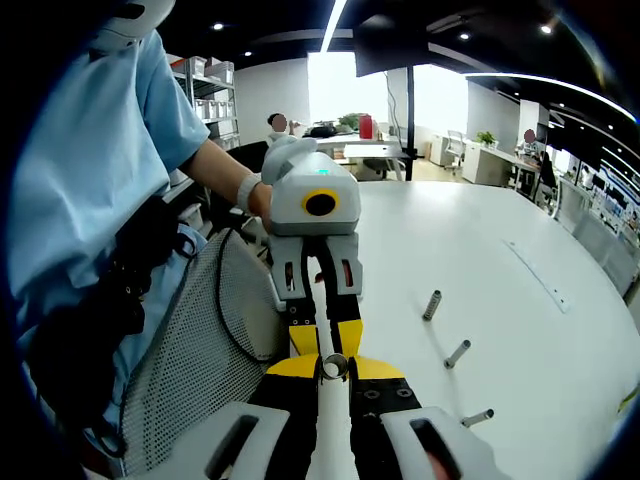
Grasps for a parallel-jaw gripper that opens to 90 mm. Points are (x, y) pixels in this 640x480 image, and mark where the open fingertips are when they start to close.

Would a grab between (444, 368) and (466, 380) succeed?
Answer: No

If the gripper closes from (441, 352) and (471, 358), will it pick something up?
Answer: Yes

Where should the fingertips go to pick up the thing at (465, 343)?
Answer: [[439, 347], [473, 362]]

